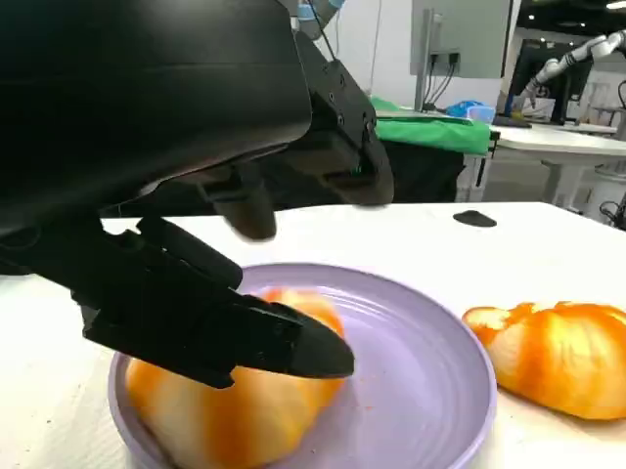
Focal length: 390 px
(1) the depth at the plate at <423, 373> (cm)? Return JSON.
Solution: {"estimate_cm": 22.6}
(2) Compute the norm of the vector from the plate at <423, 373> to the bread at <236, 426>. (in cm) Return JSON.
Solution: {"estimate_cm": 11.7}
(3) Tell me the distance from the camera to the bread at <236, 426>. (in cm) Return JSON.
Solution: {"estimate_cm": 15.9}
